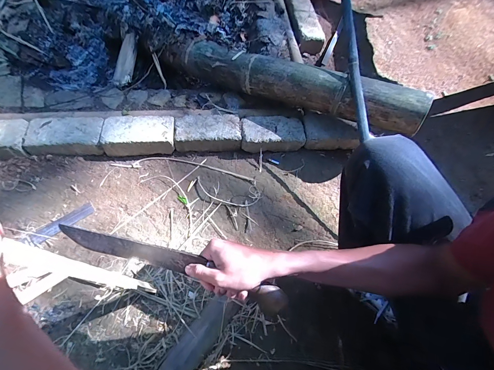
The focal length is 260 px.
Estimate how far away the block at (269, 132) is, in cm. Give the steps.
Opposite edges: (242, 135), (304, 133)
True span ≈ 21.1 cm
Span in pixels = √((304 − 242)² + (135 − 133)²) = 62 px
Depth = focal length × true span ÷ span in pixels = 260 × 21.1 ÷ 62 = 88.5 cm
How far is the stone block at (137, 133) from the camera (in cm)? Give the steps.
Opposite edges: (100, 136), (173, 135)
True span ≈ 23.2 cm
Span in pixels = √((173 − 100)² + (136 − 135)²) = 73 px
Depth = focal length × true span ÷ span in pixels = 260 × 23.2 ÷ 73 = 82.6 cm
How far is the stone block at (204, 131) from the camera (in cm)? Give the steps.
Opposite edges: (174, 133), (241, 133)
True span ≈ 21.9 cm
Span in pixels = 241 − 174 = 67 px
Depth = focal length × true span ÷ span in pixels = 260 × 21.9 ÷ 67 = 85.0 cm
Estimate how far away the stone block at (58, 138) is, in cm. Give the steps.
Opposite edges: (25, 136), (100, 136)
True span ≈ 23.2 cm
Span in pixels = 100 − 25 = 75 px
Depth = focal length × true span ÷ span in pixels = 260 × 23.2 ÷ 75 = 80.4 cm
